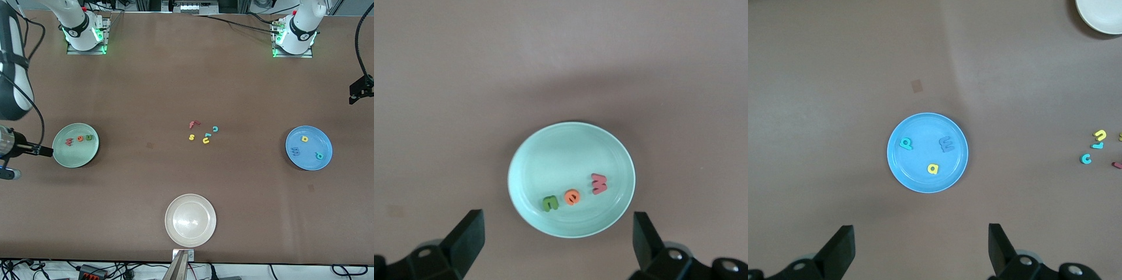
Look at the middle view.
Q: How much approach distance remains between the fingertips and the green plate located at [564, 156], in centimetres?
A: 24.4 centimetres.
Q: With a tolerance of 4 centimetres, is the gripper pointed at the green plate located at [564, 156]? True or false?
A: True.
